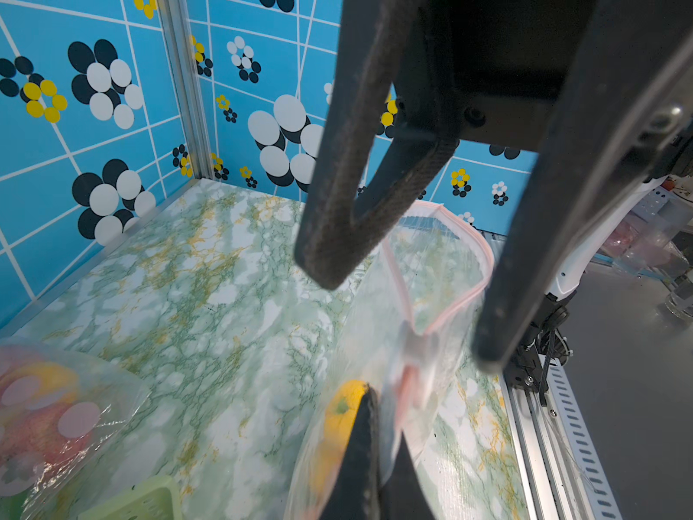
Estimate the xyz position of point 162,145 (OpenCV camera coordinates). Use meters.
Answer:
(-0.406, -0.240, 0.676)

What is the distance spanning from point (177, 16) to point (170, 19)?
0.01 m

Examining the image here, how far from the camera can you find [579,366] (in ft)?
1.68

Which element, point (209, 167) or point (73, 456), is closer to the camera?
point (73, 456)

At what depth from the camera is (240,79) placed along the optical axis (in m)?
0.66

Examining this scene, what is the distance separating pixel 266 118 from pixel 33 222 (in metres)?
0.45

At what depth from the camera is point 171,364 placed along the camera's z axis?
1.434ft

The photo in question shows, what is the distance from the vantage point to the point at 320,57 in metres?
0.60

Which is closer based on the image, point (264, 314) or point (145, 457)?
point (145, 457)

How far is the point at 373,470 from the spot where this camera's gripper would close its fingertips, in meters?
0.03

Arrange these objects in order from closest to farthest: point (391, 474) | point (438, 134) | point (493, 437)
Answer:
point (391, 474) < point (438, 134) < point (493, 437)

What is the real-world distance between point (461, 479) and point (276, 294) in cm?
38.0

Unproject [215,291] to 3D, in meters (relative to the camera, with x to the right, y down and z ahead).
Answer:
(-0.225, 0.049, 0.532)

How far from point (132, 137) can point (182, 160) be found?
0.502ft

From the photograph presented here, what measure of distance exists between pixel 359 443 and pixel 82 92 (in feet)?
2.17

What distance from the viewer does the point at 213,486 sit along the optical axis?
34.9cm

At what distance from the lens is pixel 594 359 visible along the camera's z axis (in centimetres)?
52.8

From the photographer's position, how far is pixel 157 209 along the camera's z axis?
665 mm

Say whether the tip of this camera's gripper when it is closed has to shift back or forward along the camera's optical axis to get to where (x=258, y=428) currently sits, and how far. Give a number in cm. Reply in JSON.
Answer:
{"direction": "forward", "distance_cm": 29.5}

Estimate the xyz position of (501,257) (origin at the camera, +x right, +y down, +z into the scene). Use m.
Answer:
(0.024, 0.000, 0.043)

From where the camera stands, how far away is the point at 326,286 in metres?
0.07

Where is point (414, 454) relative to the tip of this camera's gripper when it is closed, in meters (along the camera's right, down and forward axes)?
(0.009, 0.000, -0.024)

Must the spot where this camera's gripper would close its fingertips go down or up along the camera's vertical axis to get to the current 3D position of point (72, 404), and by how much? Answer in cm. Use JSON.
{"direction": "down", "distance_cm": 7.9}

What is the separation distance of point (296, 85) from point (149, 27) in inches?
10.97

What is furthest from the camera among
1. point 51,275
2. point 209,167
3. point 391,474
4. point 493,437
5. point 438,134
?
point 209,167

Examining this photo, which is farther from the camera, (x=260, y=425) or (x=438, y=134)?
(x=260, y=425)

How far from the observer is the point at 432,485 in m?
0.37
